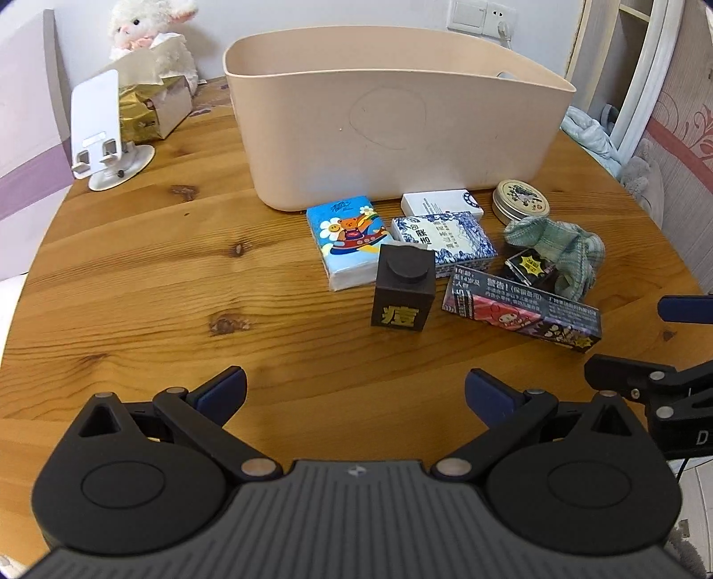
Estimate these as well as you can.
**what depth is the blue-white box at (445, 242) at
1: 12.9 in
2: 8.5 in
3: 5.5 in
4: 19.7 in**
2

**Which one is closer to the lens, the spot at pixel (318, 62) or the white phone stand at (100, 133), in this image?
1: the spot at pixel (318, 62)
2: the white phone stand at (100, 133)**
2

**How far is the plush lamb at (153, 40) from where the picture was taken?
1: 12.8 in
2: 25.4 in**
1

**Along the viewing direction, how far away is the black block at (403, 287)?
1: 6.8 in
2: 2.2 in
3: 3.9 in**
1

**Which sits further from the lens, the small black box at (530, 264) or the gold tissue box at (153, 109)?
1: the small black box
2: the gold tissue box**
2

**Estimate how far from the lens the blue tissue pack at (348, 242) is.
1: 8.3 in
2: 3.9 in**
1

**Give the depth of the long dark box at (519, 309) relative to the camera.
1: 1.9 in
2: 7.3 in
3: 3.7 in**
2

